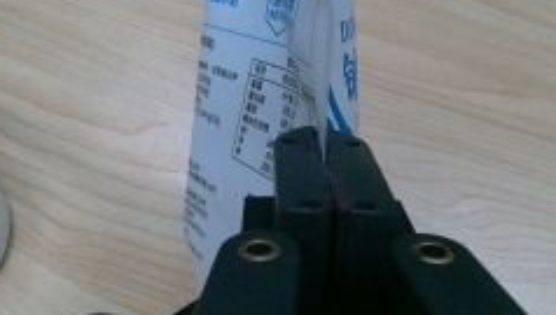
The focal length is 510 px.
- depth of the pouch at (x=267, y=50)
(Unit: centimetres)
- approx. 13.1 cm
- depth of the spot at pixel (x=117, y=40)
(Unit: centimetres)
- approx. 27.6 cm
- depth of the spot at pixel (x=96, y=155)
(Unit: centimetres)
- approx. 24.4 cm
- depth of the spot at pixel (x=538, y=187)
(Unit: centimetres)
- approx. 24.1 cm
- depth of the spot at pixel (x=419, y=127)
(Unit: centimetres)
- approx. 25.5 cm
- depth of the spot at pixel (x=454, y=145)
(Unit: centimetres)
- approx. 25.1 cm
